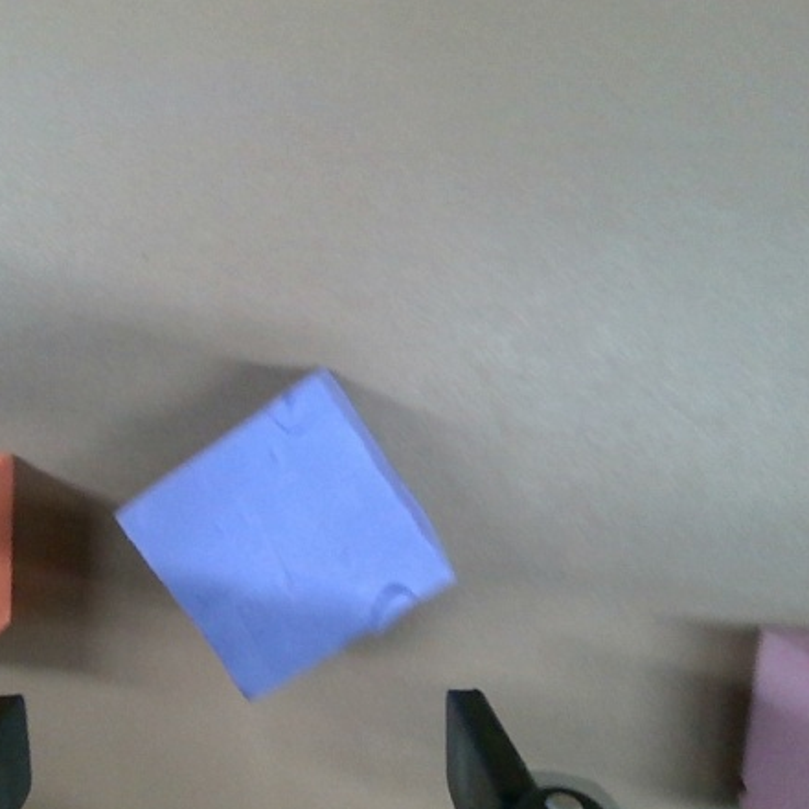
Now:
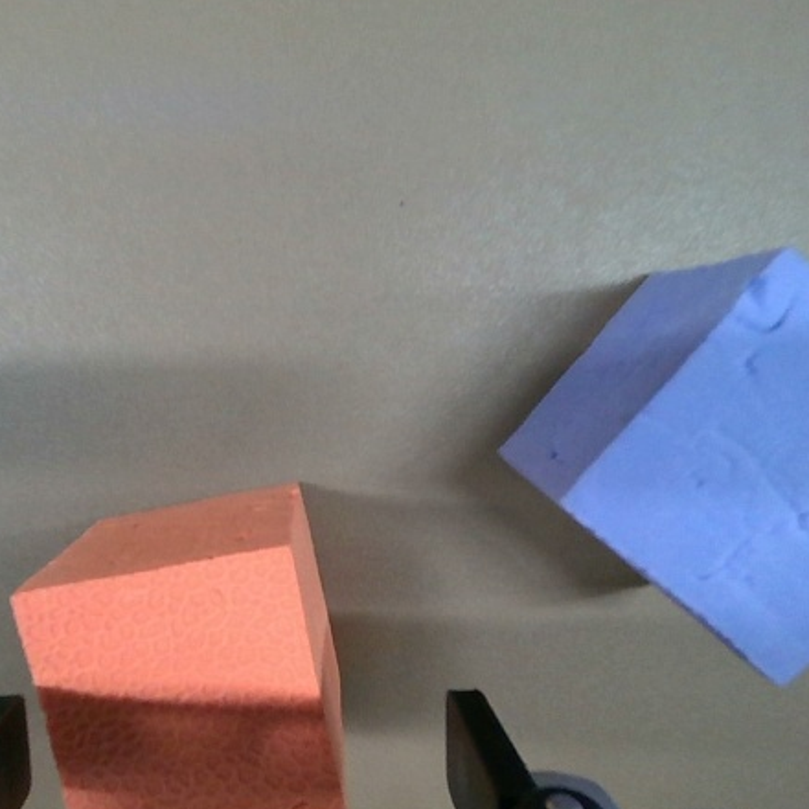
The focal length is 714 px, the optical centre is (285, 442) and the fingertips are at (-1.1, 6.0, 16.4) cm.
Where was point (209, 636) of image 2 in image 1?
out of view
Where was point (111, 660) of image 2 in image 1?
out of view
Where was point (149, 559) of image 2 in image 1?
out of view
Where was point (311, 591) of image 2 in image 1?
out of view
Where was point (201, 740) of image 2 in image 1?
out of view
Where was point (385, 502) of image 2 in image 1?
[80, 492]
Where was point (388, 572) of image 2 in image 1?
[69, 549]
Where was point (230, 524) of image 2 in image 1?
out of view
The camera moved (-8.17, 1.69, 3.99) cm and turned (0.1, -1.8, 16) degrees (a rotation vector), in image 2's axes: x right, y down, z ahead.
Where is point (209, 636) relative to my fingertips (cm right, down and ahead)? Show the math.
In image 1: out of view, so can't triangulate
Depth by eye ≈ 14.2 cm
Right of the camera = (x - centre x) · depth / focal length = (209 - 285) · 14.2 / 714 = -1.5 cm
Down from the camera = (y - centre y) · depth / focal length = (636 - 442) · 14.2 / 714 = 3.9 cm
From the fingertips = (right, down, depth) - fingertips = (-1.5, 3.9, 14.2) - (-1.1, 6.0, 16.4) = (-0.4, -2.1, -2.2) cm
Between the fingers? no
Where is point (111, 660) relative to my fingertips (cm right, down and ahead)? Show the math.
In image 1: out of view, so can't triangulate
Depth by eye ≈ 14.4 cm
Right of the camera = (x - centre x) · depth / focal length = (111 - 285) · 14.4 / 714 = -3.5 cm
Down from the camera = (y - centre y) · depth / focal length = (660 - 442) · 14.4 / 714 = 4.4 cm
From the fingertips = (right, down, depth) - fingertips = (-3.5, 4.4, 14.4) - (-1.1, 6.0, 16.4) = (-2.4, -1.6, -2.0) cm
Between the fingers? maybe
